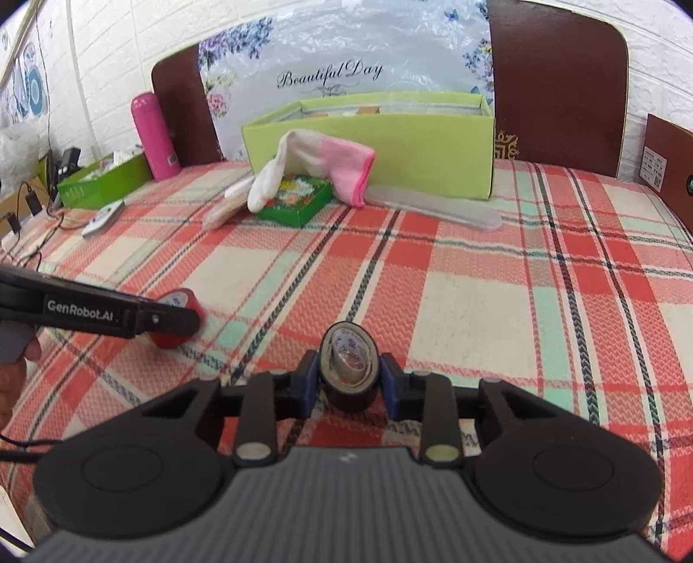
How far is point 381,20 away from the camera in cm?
33.6

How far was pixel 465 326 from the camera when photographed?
0.190 m

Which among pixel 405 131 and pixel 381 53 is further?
pixel 381 53

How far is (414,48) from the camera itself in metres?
0.350

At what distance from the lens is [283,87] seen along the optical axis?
0.444m

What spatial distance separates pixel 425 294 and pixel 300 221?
14.5 centimetres

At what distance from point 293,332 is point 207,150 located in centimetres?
53.5

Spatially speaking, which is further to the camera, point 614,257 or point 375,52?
point 375,52

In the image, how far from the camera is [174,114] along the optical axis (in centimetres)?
53.9

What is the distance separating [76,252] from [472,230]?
1.764 ft

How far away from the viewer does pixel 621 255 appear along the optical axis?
21.4cm

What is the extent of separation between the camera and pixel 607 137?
0.314 meters

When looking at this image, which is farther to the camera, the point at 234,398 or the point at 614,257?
the point at 614,257

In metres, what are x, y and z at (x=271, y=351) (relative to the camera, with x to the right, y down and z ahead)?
(-0.047, 0.044, 0.191)

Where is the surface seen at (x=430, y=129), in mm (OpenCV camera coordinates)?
(78, -141, 272)

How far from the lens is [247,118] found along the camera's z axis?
1.630 ft

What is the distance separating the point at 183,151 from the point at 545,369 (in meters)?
0.719

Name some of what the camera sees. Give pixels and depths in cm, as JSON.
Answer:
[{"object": "light green open box", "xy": [390, 143], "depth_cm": 29.5}, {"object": "black tape roll", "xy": [348, 372], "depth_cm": 12.9}]
